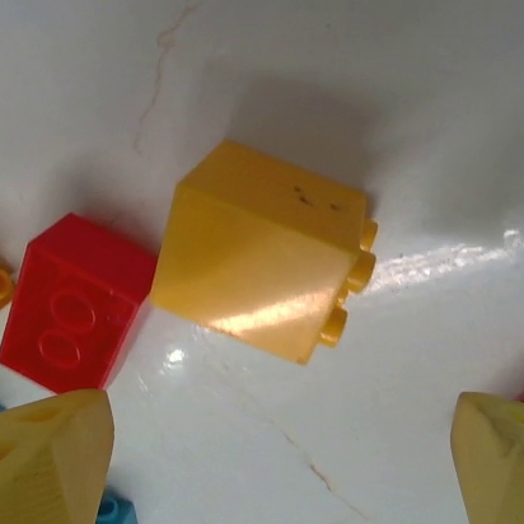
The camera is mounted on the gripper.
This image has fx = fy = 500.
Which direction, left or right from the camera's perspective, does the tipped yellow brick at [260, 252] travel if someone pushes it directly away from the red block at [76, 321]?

right

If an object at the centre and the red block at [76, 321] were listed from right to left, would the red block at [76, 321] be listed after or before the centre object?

after

